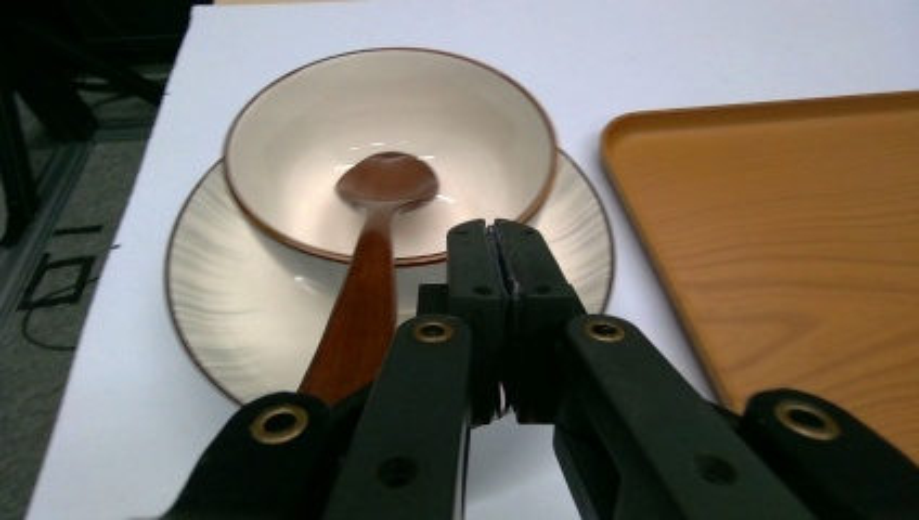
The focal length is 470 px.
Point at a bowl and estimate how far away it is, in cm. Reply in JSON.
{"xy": [419, 102], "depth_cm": 20.9}
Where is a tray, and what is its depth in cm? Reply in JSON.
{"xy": [768, 189], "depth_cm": 25.9}
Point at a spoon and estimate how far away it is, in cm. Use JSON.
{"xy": [386, 185], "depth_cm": 20.5}
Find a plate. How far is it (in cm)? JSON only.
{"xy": [250, 289], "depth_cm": 19.8}
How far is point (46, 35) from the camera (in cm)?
107.7
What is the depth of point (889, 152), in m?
0.283
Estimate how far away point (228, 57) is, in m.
0.322
